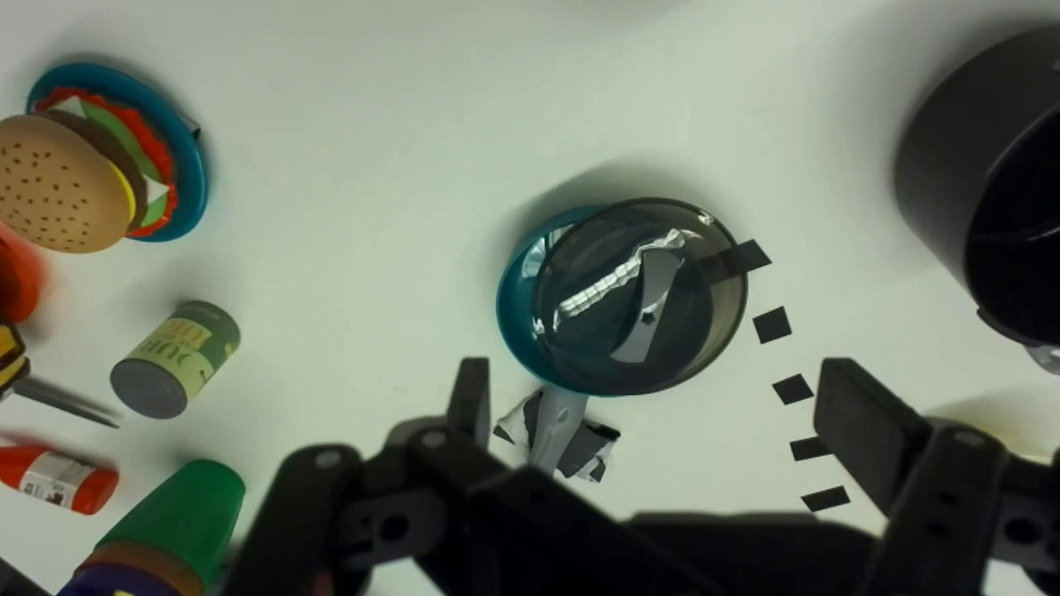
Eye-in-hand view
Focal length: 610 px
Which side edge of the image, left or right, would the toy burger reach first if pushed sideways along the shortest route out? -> Left
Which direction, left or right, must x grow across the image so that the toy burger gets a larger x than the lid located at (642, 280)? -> Left
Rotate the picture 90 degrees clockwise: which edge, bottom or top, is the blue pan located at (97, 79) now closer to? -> Top
